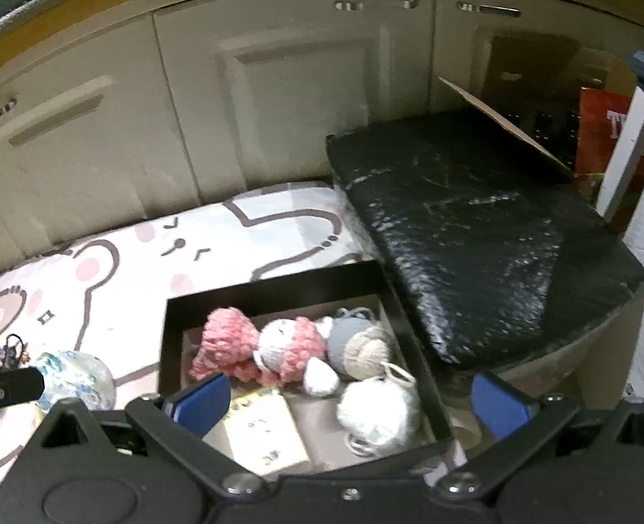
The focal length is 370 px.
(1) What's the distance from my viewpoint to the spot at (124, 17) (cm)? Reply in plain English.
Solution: Measured from the camera, the spot at (124, 17) is 31.6 cm away.
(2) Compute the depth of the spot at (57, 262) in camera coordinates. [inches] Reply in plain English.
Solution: The estimated depth of the spot at (57, 262) from the camera is 18.7 in.
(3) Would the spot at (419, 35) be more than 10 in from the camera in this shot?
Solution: Yes
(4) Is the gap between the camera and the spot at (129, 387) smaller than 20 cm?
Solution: No
